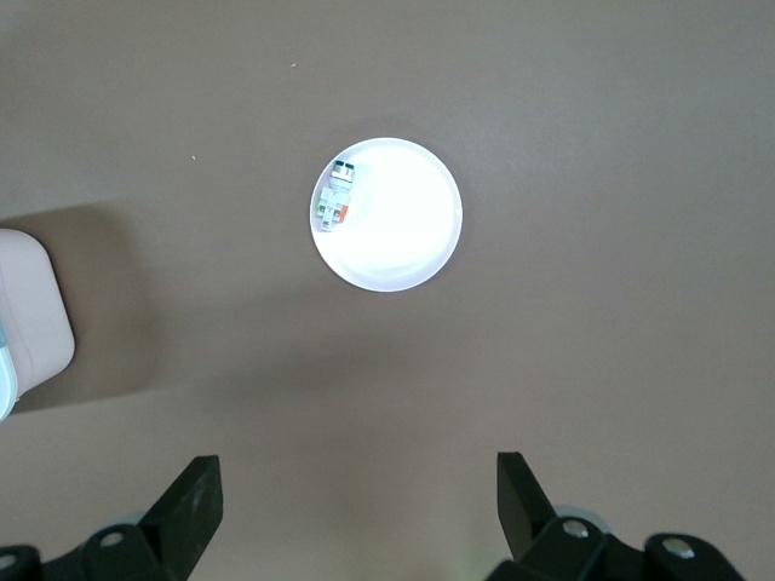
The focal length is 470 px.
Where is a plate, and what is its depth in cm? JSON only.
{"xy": [396, 235], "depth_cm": 58.5}
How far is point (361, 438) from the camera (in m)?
0.64
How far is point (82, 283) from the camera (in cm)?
61.3
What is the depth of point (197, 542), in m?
0.13
